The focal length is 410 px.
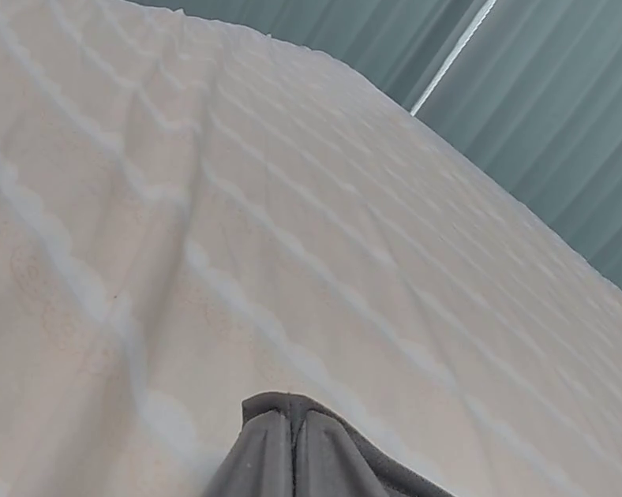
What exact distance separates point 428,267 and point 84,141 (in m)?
0.301

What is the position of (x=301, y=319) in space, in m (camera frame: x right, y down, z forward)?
(-0.005, 0.040, 0.228)

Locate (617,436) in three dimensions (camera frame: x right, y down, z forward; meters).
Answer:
(0.310, 0.196, 0.342)

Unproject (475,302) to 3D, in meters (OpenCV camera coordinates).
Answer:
(0.157, 0.053, 0.378)

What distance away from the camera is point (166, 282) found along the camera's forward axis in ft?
0.611

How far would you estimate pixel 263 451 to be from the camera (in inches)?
3.13

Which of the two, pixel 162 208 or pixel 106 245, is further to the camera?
pixel 162 208

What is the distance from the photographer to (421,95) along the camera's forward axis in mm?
1375

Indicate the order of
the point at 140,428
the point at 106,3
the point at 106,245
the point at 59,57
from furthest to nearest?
the point at 106,3 → the point at 59,57 → the point at 106,245 → the point at 140,428

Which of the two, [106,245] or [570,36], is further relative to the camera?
[570,36]

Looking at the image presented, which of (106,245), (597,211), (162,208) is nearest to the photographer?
(106,245)

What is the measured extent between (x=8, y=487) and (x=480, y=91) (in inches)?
59.11

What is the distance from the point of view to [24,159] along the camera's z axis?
0.620 ft

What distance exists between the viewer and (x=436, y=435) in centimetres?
21.7

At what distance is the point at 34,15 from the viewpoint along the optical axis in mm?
302

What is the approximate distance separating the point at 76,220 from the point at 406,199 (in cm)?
38.6

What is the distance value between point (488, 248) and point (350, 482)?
0.524 m

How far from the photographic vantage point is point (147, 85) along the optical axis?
0.328 meters

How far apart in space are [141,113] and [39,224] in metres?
0.153

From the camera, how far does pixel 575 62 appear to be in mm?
1133

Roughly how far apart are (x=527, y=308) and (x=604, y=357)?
179 millimetres

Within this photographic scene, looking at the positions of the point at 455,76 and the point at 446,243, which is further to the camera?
the point at 455,76

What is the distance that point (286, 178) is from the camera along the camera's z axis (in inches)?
13.69
